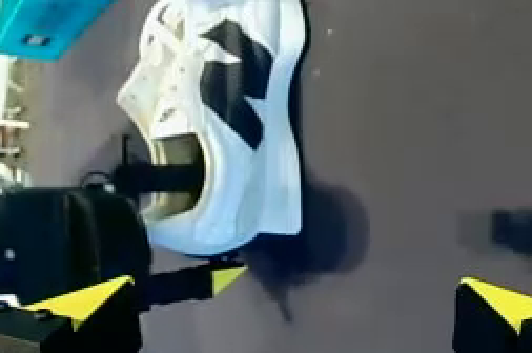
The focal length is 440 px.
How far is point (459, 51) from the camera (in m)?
0.269
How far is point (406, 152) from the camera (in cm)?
29.2
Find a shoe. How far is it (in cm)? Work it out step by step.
Pixel: (223, 38)
Edges: (123, 86), (289, 91)
Apparent size = sqrt((289 - 123)^2 + (91 - 86)^2) = 166 px
Actual size: about 13.4 cm
Depth = focal length * actual size / apparent size = 440 * 13.4 / 166 = 35.5 cm
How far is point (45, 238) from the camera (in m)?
0.211
